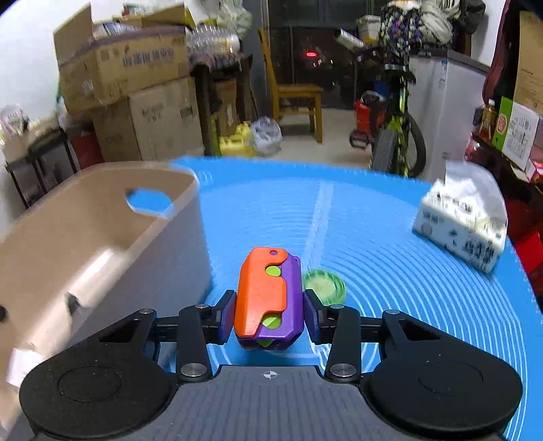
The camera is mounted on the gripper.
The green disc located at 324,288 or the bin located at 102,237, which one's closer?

the green disc

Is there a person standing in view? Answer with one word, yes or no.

No

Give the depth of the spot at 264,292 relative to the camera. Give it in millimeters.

127 millimeters

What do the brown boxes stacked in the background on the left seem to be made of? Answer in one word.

Cardboard

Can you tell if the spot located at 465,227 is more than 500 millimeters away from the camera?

no

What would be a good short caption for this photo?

Gripper holding an item above a blue table

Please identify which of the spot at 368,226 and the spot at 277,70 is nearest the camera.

the spot at 368,226

